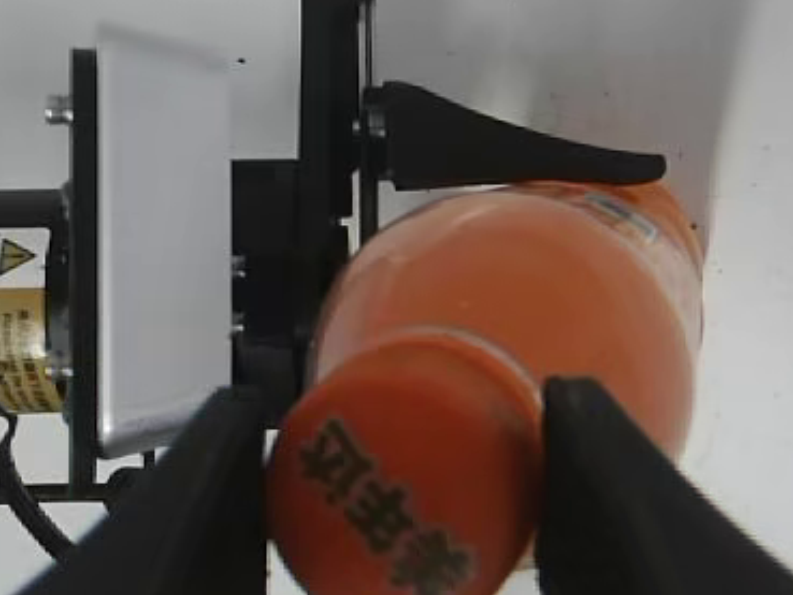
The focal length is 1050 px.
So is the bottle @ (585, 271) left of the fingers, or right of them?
right

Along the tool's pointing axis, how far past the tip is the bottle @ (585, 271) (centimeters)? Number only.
3.6

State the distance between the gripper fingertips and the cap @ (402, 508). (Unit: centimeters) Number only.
1.3

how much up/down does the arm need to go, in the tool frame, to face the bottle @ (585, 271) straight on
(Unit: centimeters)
up: 0.7

